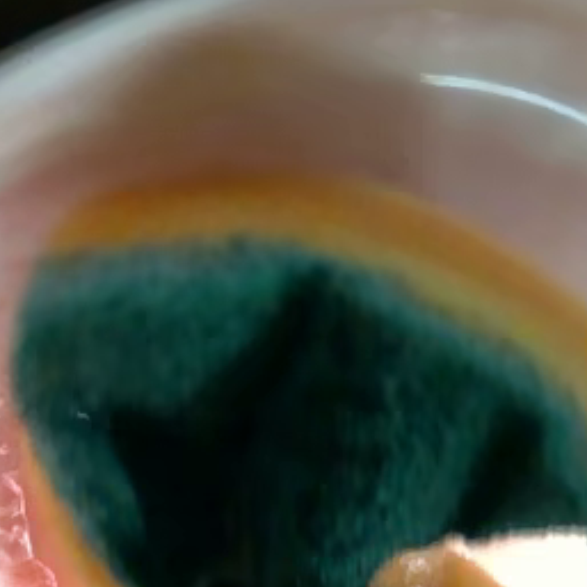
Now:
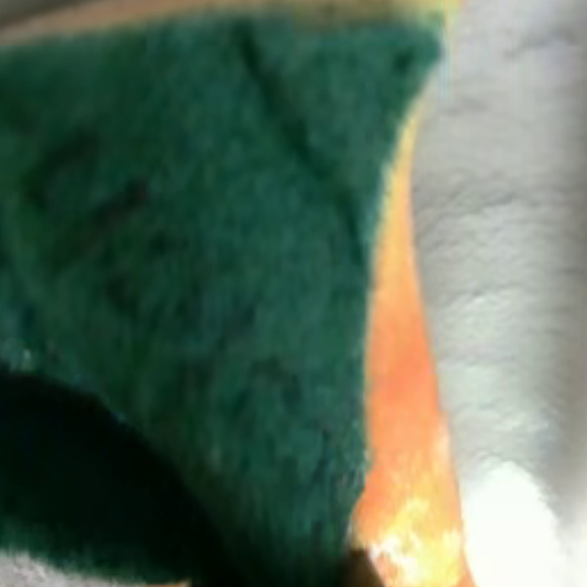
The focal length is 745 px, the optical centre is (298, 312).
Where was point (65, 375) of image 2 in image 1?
moved
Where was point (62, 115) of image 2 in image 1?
moved
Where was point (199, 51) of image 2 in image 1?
moved
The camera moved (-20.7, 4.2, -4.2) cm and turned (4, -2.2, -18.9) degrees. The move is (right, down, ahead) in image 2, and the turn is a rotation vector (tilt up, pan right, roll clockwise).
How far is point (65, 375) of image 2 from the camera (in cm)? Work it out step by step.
In image 1: it moved, so can't triangulate
Depth ~ 9.9 cm
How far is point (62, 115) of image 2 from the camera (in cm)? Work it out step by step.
In image 1: it moved, so can't triangulate
Depth ~ 9.2 cm
